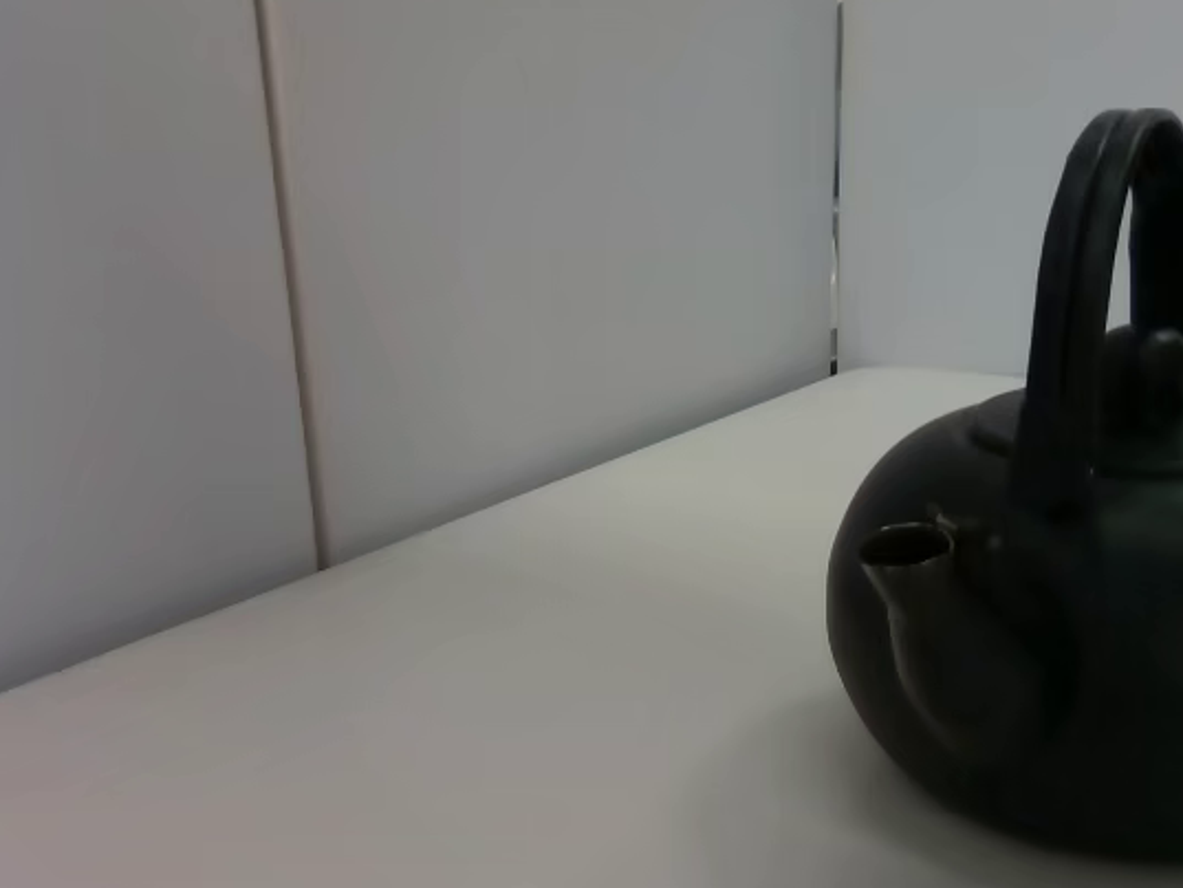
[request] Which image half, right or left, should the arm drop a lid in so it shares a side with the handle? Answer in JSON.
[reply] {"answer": "right"}
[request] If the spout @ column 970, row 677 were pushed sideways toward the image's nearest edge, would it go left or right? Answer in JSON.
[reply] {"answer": "right"}
